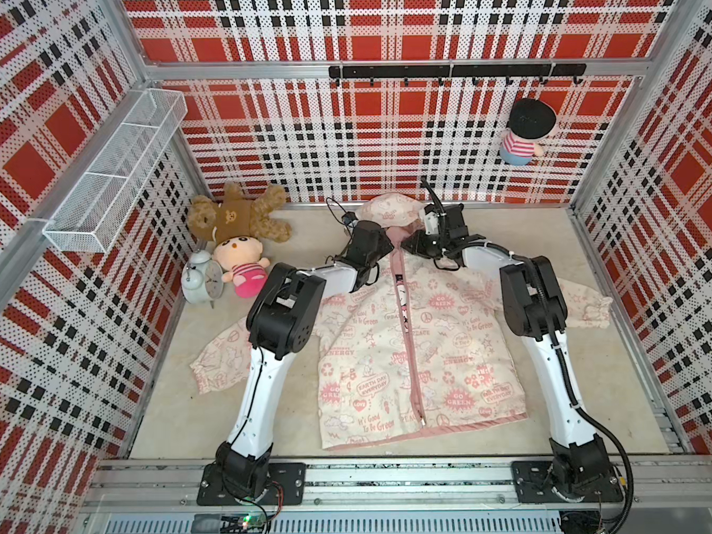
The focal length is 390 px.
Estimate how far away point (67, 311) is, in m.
0.705
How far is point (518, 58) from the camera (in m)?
0.915
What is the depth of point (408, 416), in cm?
82.7
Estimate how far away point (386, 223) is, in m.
1.148
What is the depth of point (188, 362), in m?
0.891
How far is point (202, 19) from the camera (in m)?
0.845
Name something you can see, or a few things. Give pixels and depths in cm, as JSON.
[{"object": "black hook rail", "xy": [578, 71], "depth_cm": 90.3}, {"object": "pale blue alarm clock", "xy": [202, 279], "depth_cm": 93.0}, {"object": "blue striped hanging doll", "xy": [531, 120], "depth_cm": 94.0}, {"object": "aluminium base rail", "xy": [165, 489], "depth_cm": 76.1}, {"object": "brown teddy bear", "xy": [209, 219], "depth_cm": 107.5}, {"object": "white wire mesh basket", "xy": [90, 218], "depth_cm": 69.5}]
